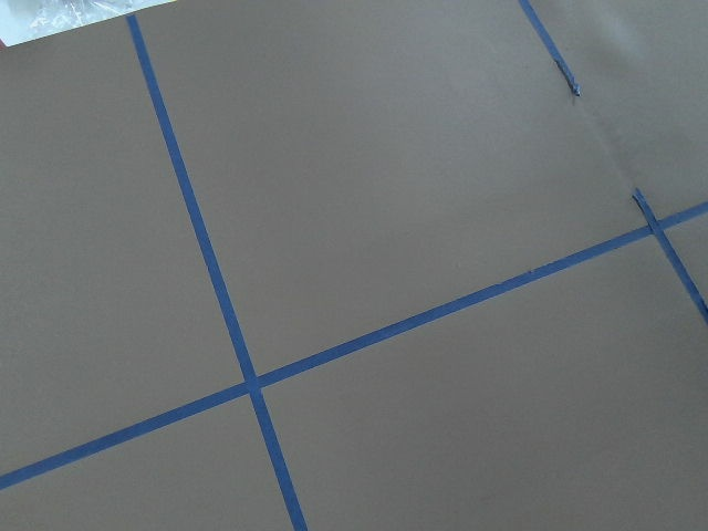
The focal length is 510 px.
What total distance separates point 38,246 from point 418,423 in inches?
14.27

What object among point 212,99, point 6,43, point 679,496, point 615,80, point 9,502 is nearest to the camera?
point 9,502

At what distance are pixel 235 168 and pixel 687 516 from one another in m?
0.489

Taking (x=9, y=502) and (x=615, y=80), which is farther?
(x=615, y=80)

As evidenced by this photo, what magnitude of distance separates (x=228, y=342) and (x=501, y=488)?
0.254m

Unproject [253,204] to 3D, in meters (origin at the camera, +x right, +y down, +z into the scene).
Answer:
(-0.092, -0.059, 0.473)

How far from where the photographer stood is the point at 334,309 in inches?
17.69

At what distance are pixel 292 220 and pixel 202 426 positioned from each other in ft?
0.628

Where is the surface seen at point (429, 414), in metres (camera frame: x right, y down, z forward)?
(0.063, 0.122, 0.429)

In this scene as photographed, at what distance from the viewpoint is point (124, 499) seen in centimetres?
39.8

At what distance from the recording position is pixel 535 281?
46.7 cm

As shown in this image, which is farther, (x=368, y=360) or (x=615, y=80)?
(x=615, y=80)

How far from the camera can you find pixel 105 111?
0.491m

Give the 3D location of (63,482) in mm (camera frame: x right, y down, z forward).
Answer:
(-226, 167, 398)

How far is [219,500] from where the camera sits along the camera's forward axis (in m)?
0.401

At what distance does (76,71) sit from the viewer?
19.73 inches

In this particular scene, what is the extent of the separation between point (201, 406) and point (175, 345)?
5.6 centimetres

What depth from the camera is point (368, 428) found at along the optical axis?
0.423 m

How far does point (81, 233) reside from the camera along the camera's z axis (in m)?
0.455

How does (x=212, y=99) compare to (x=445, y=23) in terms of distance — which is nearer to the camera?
(x=212, y=99)

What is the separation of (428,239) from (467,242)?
36 mm

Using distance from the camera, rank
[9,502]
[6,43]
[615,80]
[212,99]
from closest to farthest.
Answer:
[9,502] → [212,99] → [615,80] → [6,43]

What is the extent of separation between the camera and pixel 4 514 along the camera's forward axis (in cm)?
39.0
